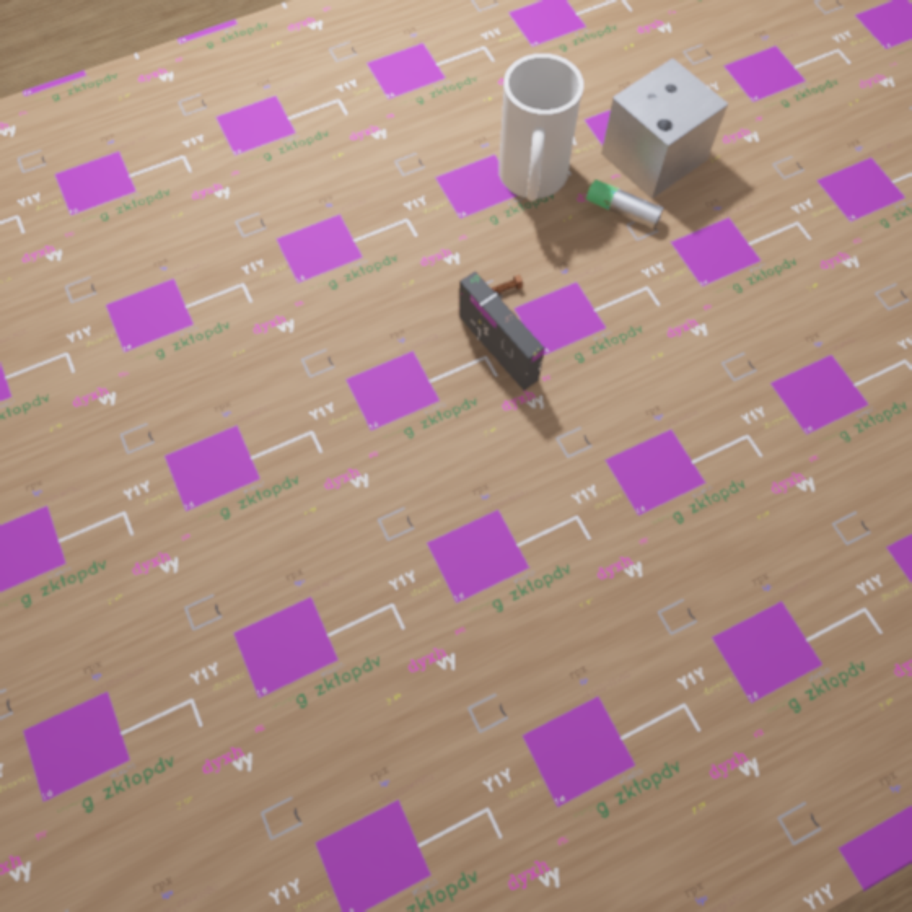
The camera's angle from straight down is 23 degrees.
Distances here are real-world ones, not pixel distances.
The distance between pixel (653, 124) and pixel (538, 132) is 0.112 m.
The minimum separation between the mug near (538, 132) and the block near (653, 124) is 0.036 m.
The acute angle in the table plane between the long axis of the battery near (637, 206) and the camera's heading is 60 degrees.
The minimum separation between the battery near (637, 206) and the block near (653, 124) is 0.016 m.
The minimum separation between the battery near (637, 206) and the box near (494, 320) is 0.157 m.
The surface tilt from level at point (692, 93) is 0 degrees.
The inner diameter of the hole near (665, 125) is 0.015 m.
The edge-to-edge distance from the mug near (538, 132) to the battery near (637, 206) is 0.028 m.
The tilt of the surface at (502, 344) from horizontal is 89 degrees.
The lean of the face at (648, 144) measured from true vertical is 0 degrees.
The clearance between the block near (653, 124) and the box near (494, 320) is 0.209 m.
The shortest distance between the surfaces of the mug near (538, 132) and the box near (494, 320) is 0.100 m.
